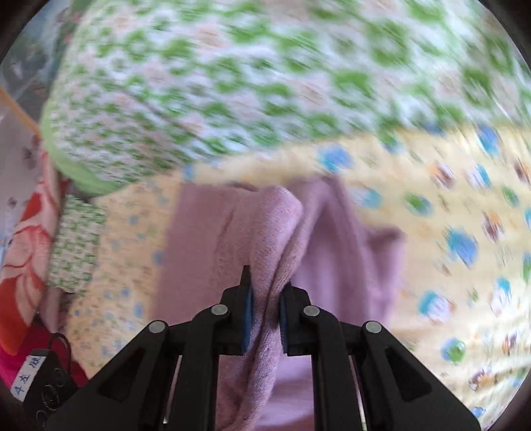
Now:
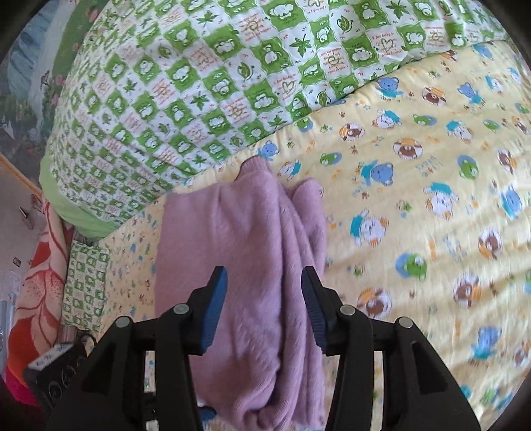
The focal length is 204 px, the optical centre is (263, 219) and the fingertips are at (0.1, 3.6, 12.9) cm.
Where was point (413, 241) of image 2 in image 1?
[465, 330]
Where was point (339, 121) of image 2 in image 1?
[432, 155]
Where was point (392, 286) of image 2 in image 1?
[432, 365]
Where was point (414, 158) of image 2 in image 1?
[494, 240]
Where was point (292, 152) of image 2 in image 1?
[370, 173]
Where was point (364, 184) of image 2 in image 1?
[449, 257]
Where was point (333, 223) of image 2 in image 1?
[406, 292]
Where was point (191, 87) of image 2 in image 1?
[255, 44]
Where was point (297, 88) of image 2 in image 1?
[396, 94]
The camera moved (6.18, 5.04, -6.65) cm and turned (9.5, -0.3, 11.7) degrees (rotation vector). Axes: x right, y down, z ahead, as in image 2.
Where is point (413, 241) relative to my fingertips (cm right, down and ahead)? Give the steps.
Same point in image 1: (465, 330)
Lens distortion: too large to triangulate
Depth ~ 13.6 cm
Right of the camera ~ 12.6 cm
Down from the camera ~ 1.9 cm
Offset = (right, down, depth) - fingertips = (12.6, 1.9, 13.6) - (0.1, 3.6, 12.9) = (12.5, -1.7, 0.7) cm
Would the fingertips close on that exact spot? no
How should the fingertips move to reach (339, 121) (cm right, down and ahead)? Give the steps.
Same point in image 1: (432, 155)
Lens distortion: too large to triangulate
Depth ~ 22.1 cm
Right of the camera ~ 9.6 cm
Down from the camera ~ -12.4 cm
Offset = (right, down, depth) - fingertips = (9.6, -12.4, 22.1) - (0.1, 3.6, 12.9) = (9.5, -16.0, 9.2) cm
Would the fingertips close on that exact spot? no
